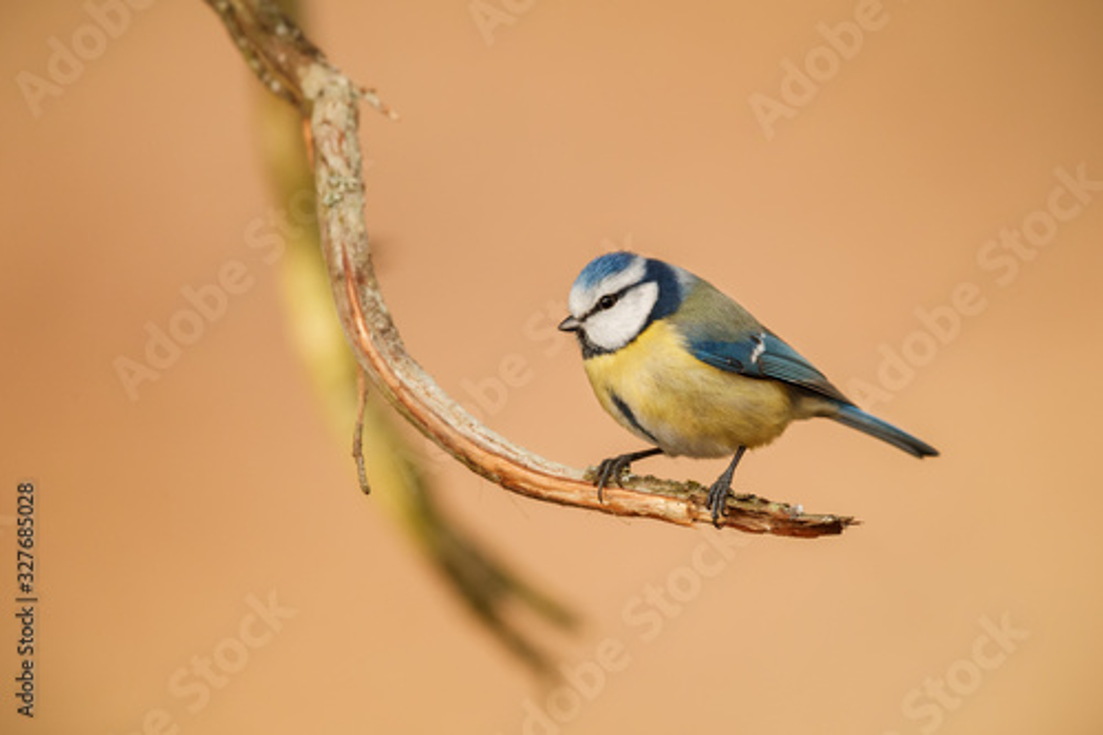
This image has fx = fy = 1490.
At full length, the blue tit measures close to 0.105m.
